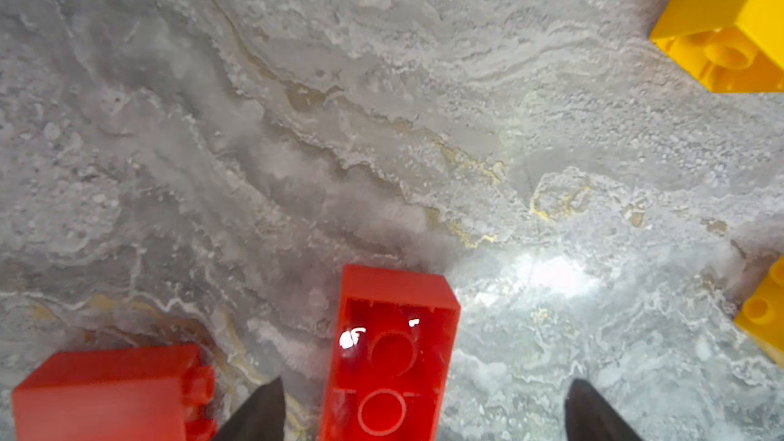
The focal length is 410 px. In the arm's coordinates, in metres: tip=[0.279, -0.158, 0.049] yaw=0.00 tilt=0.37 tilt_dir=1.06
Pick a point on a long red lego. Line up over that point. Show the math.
Long red lego: pixel (399, 308)
Spot straight below the gripper: (409, 357)
Gap right in the picture ≈ -0.002 m
Gap up in the picture ≈ 0.012 m
Picture right, in the arm's axes = (cos(yaw), sin(yaw)) = (cos(0.00), sin(0.00)) = (1.000, 0.000)
Picture up, in the arm's axes = (-sin(yaw), cos(yaw)) = (0.000, 1.000)
Move = gap right × picture right + gap up × picture up = -0.002 × (1.000, 0.000) + 0.012 × (0.000, 1.000) = (-0.002, 0.012) m
New position = tip + move = (0.279, -0.158) + (-0.002, 0.012) = (0.277, -0.146) m
Length of the move = √((-0.002)² + 0.012²) = 0.012 m
Already lined up (within 0.02 m)? 0.012 < 0.02, so yes
